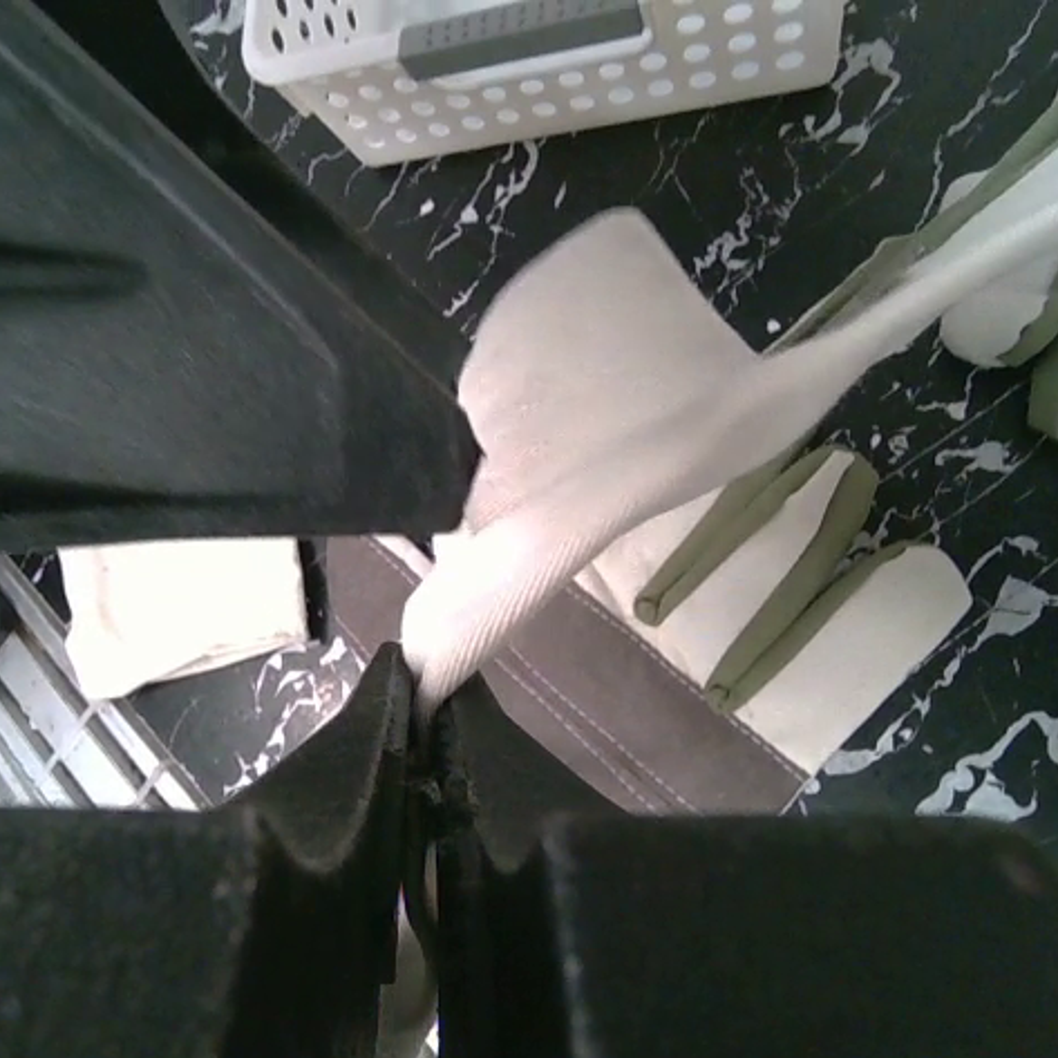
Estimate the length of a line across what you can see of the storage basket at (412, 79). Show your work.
True size ≈ 20.4 cm
Edges: (258, 82), (826, 82)
Size in the image = 826 - 258 = 568 px
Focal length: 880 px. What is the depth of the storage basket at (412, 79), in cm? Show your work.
Distance from the camera = focal length * true size / size in the image = 880 * 20.4 / 568 = 31.6 cm
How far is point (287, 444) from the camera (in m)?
0.079
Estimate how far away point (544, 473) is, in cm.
13.2
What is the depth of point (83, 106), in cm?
7.0
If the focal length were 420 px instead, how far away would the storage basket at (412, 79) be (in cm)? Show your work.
Distance from the camera = focal length * true size / size in the image = 420 * 20.4 / 568 = 15.1 cm
